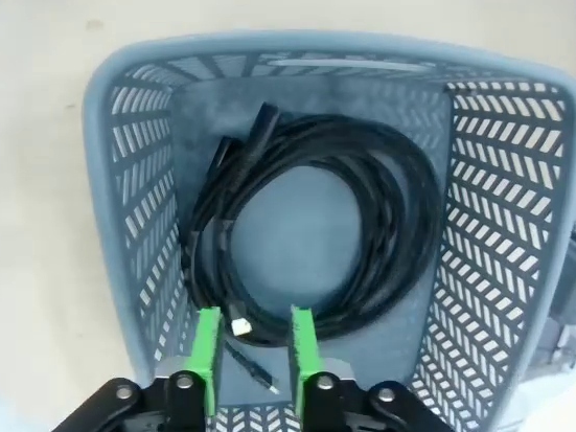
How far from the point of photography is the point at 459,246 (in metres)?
0.27

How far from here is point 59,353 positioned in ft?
0.94

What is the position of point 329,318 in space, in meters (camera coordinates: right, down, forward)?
(0.033, 0.081, 0.292)

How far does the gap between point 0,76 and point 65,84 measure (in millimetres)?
59

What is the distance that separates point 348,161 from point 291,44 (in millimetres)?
141

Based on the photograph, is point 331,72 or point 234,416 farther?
point 234,416

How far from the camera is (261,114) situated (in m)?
0.23

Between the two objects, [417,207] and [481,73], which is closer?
[481,73]

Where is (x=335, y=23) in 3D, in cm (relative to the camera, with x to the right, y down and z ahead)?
(3.2, -13.0, 23.3)

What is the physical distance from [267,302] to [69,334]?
0.581 feet

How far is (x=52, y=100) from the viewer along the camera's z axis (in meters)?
0.22

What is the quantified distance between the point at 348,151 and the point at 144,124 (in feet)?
0.43

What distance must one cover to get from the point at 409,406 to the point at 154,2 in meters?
0.26

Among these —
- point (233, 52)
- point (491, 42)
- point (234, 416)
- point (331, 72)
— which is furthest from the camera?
point (234, 416)

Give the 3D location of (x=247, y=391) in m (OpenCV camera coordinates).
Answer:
(-0.037, 0.160, 0.320)

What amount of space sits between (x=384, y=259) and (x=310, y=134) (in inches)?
4.51

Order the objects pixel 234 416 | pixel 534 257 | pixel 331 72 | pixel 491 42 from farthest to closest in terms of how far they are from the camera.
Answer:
pixel 234 416, pixel 491 42, pixel 331 72, pixel 534 257

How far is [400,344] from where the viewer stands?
325 millimetres

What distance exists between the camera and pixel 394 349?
326 millimetres

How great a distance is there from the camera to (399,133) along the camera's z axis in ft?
0.83

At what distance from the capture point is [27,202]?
0.793 ft

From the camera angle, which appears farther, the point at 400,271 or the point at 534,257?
the point at 400,271

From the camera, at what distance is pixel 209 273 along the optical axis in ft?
0.89
